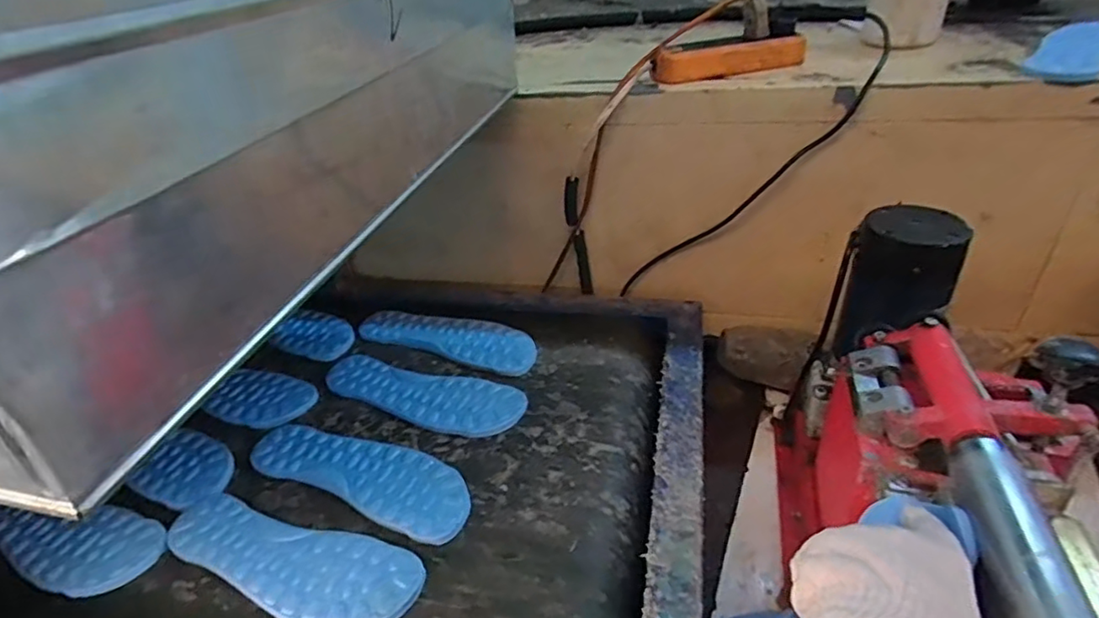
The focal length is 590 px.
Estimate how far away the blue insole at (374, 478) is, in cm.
59.6
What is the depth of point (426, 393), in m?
0.684
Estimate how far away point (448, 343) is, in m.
0.765
